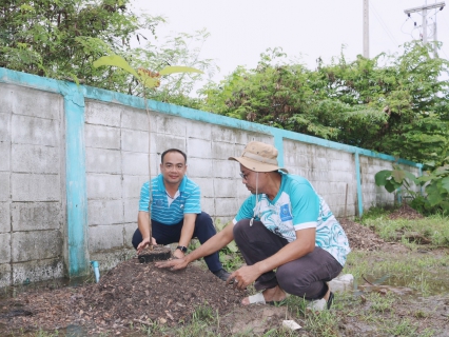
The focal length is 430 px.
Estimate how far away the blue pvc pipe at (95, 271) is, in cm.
344.4
